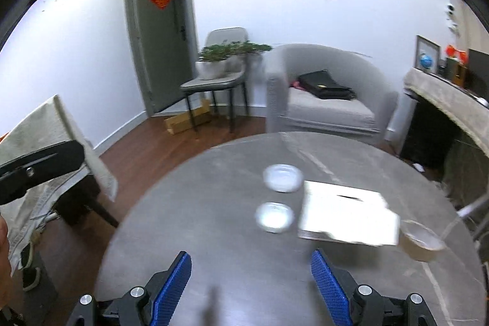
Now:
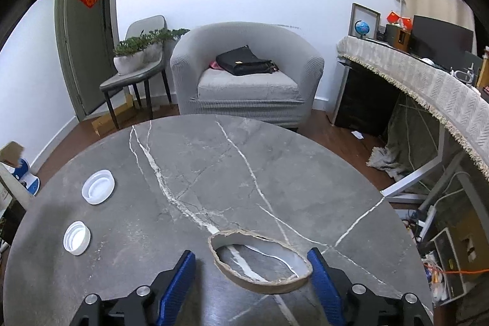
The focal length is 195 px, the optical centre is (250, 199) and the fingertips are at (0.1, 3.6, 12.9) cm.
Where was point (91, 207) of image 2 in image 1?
[275, 193]
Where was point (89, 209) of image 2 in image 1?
[274, 195]
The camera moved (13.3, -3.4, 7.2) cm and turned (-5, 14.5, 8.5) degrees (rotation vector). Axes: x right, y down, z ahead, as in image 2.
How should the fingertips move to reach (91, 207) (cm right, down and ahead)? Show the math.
Same point in image 1: (275, 193)
Lens distortion: too large to triangulate
Estimated depth: about 14.8 cm
Right of the camera: about -16.2 cm
Down from the camera: about 0.9 cm
Offset = (right, down, depth) - fingertips = (-16.2, 0.9, 14.8) - (0.1, 3.6, 12.9) = (-16.3, -2.7, 1.9) cm
Between the fingers? no
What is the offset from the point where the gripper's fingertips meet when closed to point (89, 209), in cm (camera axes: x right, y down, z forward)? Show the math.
Same point in image 1: (274, 195)
Lens distortion: too large to triangulate
Estimated depth: about 14.6 cm
Right of the camera: about -16.2 cm
Down from the camera: about 1.1 cm
Offset = (right, down, depth) - fingertips = (-16.2, 1.1, 14.6) - (0.1, 3.6, 12.9) = (-16.3, -2.5, 1.7) cm
Between the fingers? no
